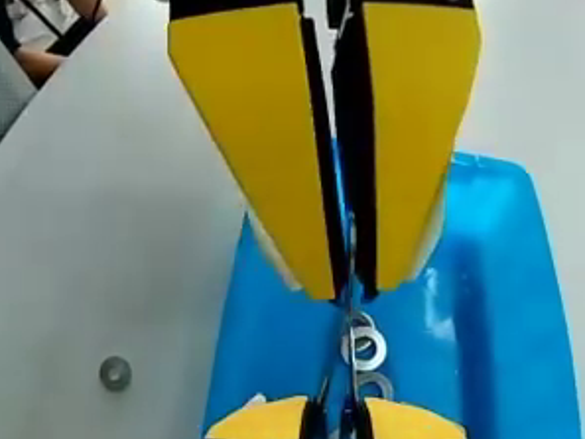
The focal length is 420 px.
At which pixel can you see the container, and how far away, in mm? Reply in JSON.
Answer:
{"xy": [495, 325], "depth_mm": 169}

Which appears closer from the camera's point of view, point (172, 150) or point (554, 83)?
point (172, 150)

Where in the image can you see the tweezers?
(353, 347)

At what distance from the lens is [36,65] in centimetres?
58.8

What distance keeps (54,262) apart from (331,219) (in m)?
0.190

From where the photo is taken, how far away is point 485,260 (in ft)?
0.621

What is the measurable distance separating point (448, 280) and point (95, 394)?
17.5 centimetres

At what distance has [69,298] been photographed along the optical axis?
185mm

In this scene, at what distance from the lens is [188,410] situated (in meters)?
0.158

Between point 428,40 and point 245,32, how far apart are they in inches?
1.13

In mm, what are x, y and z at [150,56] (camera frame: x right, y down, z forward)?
(-118, -131, 307)

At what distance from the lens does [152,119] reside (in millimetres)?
261

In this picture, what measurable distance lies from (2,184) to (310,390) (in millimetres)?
229

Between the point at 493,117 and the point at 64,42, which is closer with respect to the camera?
the point at 493,117

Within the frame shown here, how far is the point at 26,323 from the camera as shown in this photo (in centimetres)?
17.5

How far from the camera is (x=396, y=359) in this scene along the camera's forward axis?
17.0 cm

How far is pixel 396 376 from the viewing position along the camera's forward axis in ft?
0.542

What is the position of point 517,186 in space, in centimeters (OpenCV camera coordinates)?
(10.2, -1.5, 17.1)

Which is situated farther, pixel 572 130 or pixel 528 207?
pixel 572 130

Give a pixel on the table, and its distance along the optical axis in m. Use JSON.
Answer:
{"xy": [4, 325], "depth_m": 0.173}
